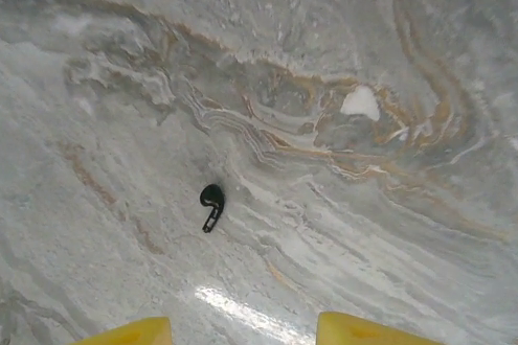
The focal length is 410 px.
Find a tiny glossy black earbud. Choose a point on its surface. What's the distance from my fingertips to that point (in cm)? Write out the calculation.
Where the fingertips would meet: pixel (244, 334), depth ≈ 9.4 cm
Tiny glossy black earbud: pixel (211, 196), depth ≈ 25.7 cm
Ahead = object depth − fingertip depth = 25.7 − 9.4 = 16.3 cm
Right of the fingertips ≈ -1.9 cm
Down from the fingertips ≈ -2.5 cm
Straight-line distance = √(ahead² + right² + down²) = √(16.3² + (-1.9)² + (-2.5)²) = 16.6 cm
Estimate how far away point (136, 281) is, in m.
0.29
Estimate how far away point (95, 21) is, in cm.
29.9
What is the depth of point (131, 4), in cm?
28.6
